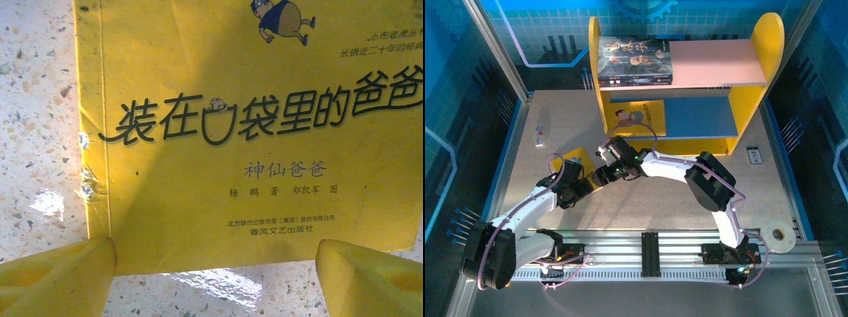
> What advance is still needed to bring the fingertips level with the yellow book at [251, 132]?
roughly 2.1 centimetres
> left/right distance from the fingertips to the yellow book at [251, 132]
right by 1.3 centimetres
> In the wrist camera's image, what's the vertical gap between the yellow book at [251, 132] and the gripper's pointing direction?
up by 3.8 centimetres
